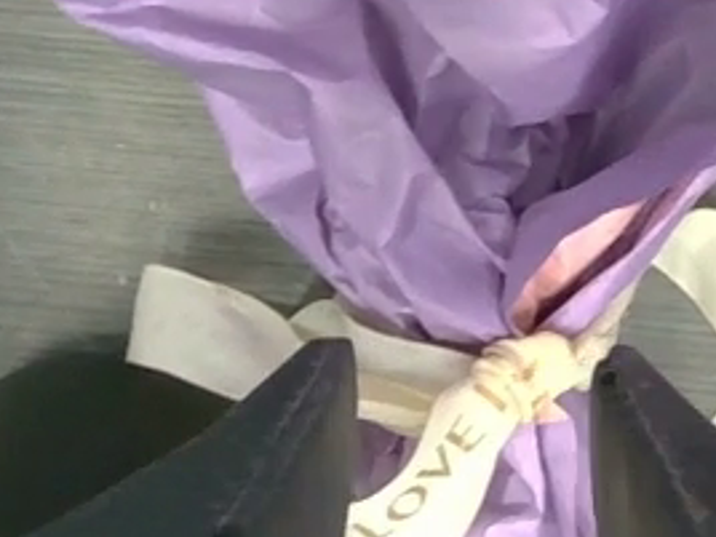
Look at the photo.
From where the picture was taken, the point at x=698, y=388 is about 29.1 centimetres away.
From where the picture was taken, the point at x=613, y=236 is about 21.9 centimetres away.
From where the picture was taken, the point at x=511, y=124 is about 21.4 centimetres away.
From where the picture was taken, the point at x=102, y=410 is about 28.3 centimetres away.
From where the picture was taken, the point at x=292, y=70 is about 20.8 centimetres away.
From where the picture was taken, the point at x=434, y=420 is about 24.3 centimetres away.
